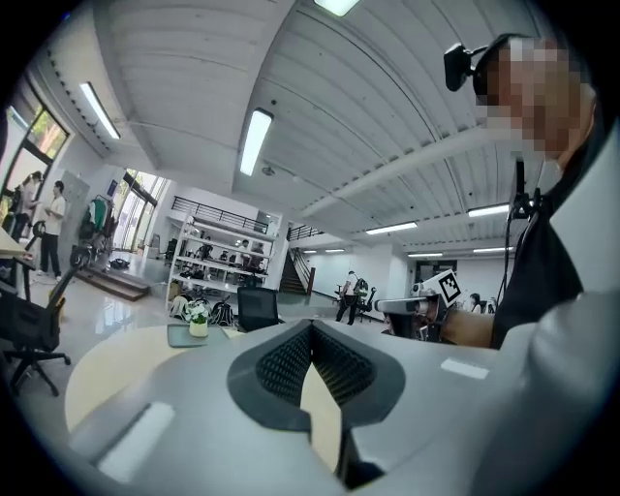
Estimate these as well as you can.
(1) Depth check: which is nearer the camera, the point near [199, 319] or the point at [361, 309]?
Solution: The point near [199, 319].
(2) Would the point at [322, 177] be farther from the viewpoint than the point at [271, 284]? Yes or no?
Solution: No
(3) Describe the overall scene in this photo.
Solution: This is a wide fisheye view of a large, bright indoor workspace with a pale ceiling, long ceiling lights and shelving in the background. Dark gripper jaws are in the foreground, with a pale rounded table beyond them. Several people are around the room, including one close to the camera on the right whose face is pixelated.
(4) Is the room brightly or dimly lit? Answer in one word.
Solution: Brightly
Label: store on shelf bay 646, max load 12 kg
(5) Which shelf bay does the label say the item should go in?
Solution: The label says it should go in shelf bay 646.
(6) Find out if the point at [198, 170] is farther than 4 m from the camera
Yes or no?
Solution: No
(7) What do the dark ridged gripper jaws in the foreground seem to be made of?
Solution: They seem to be made of black plastic or rubber.
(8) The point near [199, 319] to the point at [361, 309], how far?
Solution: approx 4.79 m
